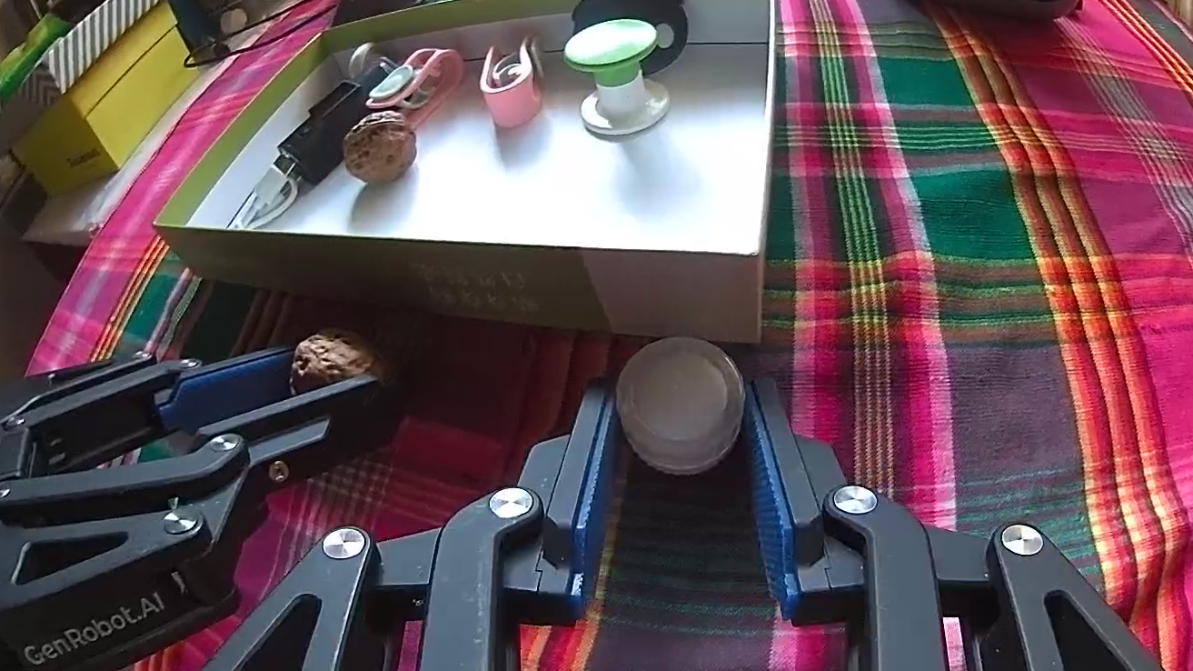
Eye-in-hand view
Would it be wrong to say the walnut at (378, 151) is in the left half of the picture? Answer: no
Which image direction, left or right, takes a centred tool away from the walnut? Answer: right
